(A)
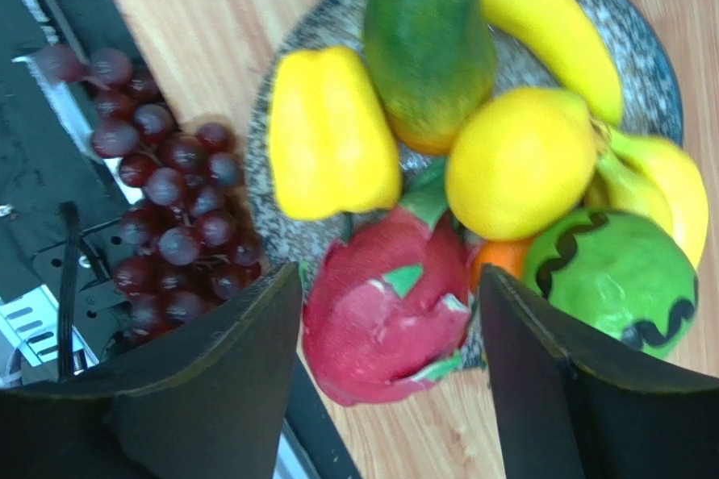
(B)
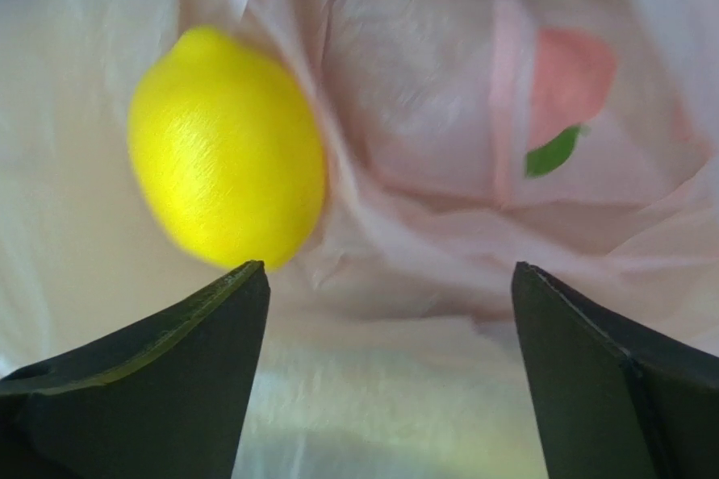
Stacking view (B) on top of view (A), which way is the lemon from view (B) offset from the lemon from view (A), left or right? left
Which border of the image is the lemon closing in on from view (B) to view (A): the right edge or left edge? right edge
